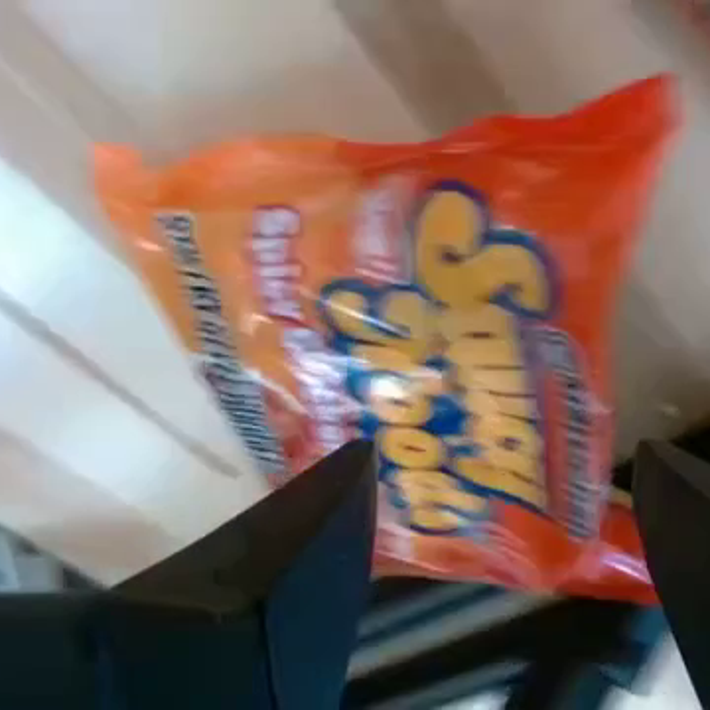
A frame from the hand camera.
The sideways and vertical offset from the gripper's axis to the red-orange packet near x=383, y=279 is 2.3 cm left and 2.7 cm up.
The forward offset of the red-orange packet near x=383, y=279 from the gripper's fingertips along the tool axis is 2.6 cm.
